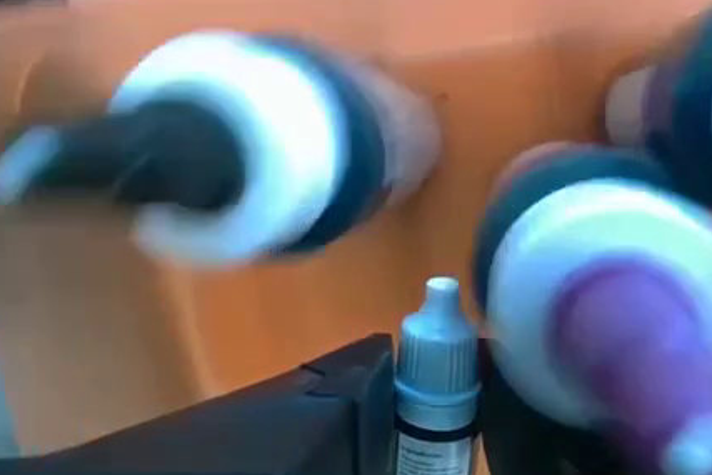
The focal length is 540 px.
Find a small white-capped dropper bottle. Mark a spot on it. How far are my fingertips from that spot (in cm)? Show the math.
Where the fingertips would meet: pixel (441, 356), depth ~ 10.9 cm
Small white-capped dropper bottle: pixel (436, 402), depth ~ 9.2 cm
Ahead = object depth - fingertip depth = 9.2 - 10.9 = -1.7 cm
Right of the fingertips ~ -0.3 cm
Down from the fingertips ~ 0.5 cm
Total distance = sqrt(ahead**2 + right**2 + down**2) = sqrt((-1.7)**2 + (-0.3)**2 + 0.5**2) = 1.8 cm
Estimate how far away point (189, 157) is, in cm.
6.6
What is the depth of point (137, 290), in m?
0.170
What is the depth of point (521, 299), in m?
0.061
